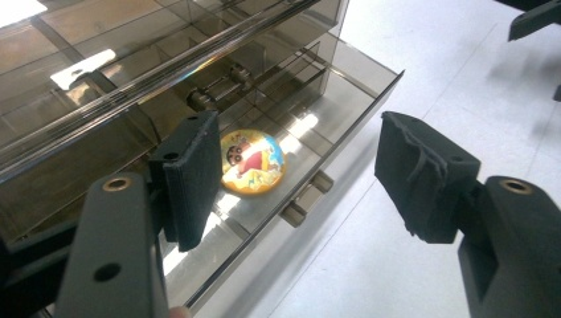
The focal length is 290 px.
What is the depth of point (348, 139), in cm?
17.6
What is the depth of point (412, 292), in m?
0.175
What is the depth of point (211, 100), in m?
0.132
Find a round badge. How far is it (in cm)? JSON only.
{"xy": [254, 162], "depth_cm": 18.1}
